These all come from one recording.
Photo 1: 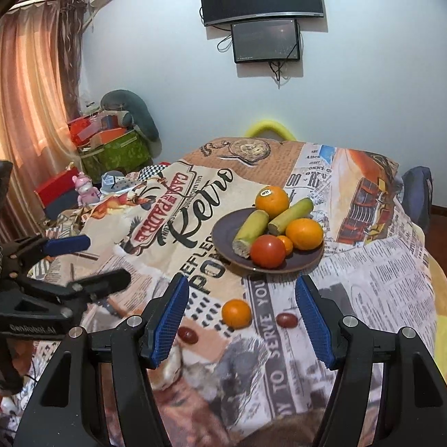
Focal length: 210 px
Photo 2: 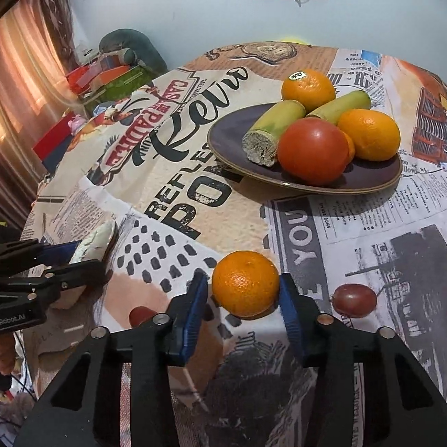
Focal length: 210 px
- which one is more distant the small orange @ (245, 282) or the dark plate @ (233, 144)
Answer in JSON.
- {"result": "dark plate"}
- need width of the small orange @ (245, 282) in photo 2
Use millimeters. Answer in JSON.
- {"result_mm": 37}
